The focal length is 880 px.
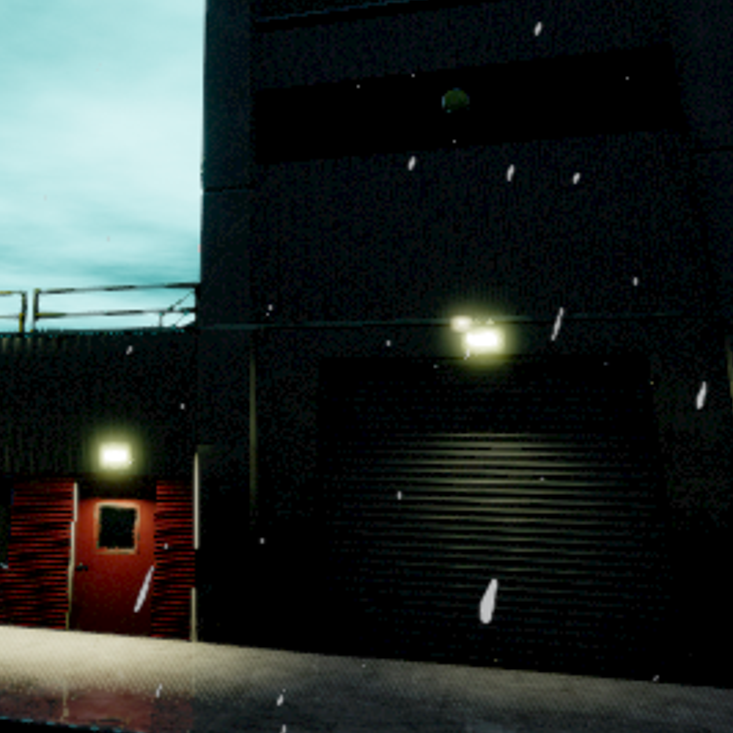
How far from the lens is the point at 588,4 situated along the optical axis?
1524 cm

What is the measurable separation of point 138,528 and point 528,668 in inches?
246

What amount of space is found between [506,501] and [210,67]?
901 cm

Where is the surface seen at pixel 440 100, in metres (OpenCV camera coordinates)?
(1.26, -4.71, 15.34)

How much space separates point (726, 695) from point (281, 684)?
5577 millimetres

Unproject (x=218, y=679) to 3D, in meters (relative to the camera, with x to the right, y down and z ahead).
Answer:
(-2.02, 3.86, 12.08)

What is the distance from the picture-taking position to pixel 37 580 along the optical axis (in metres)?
15.2

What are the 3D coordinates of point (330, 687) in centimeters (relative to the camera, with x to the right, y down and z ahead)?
(-60, 383, 1207)

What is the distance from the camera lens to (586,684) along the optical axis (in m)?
13.3

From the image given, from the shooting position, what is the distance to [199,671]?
492 inches

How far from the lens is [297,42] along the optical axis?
15.8m

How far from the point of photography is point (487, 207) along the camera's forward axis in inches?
592

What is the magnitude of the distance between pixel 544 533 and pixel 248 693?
539 cm

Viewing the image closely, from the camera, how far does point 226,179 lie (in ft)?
50.6

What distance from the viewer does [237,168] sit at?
1541cm

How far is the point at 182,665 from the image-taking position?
1278 centimetres
